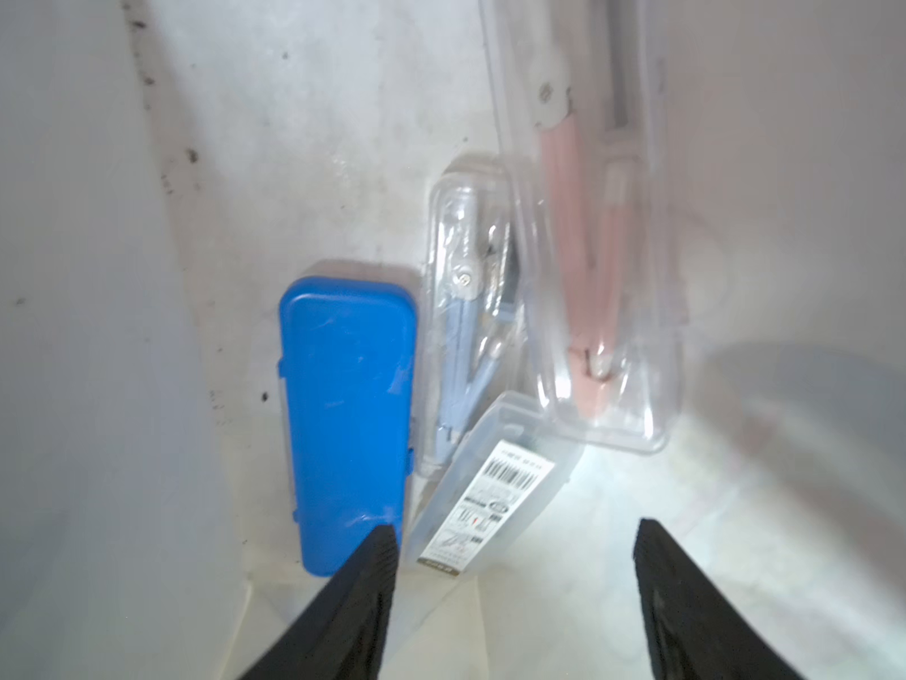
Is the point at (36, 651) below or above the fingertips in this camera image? In the camera image, the point at (36, 651) is below the fingertips.
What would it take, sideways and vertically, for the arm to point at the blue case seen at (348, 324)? Jog 6.4 cm left and 2.3 cm up.
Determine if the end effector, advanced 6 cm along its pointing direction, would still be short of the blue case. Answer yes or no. Yes
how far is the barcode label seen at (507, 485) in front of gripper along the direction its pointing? 7.0 cm ahead.
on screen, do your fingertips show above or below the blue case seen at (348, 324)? The fingertips appear below the blue case seen at (348, 324) in the image.
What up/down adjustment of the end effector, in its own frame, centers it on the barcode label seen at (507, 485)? Shift 5.2 cm down.
